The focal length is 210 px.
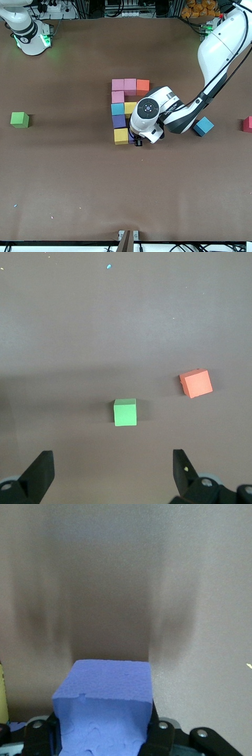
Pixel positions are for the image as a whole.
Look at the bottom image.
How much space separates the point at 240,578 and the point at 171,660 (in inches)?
3.15

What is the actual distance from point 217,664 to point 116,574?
4.28 inches

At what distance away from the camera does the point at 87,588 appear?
167 millimetres

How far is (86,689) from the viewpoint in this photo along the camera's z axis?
12.2cm

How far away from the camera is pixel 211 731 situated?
0.351 ft

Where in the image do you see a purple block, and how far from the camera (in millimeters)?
(103, 710), 117 millimeters

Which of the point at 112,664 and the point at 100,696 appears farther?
the point at 112,664

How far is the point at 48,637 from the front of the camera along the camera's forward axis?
0.18 m

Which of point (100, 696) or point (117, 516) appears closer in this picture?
point (100, 696)

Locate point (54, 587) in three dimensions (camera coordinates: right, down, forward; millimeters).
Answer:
(-57, -34, 168)

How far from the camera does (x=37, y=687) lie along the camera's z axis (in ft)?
0.62

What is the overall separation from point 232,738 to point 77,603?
18.0 cm

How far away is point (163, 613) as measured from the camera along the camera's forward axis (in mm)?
168

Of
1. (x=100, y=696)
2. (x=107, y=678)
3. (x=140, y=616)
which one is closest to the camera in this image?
(x=100, y=696)

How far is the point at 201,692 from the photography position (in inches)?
7.13

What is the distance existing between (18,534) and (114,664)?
123 millimetres

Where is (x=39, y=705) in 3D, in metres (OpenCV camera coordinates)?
(-0.080, 0.070, 0.194)

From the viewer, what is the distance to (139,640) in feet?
0.57
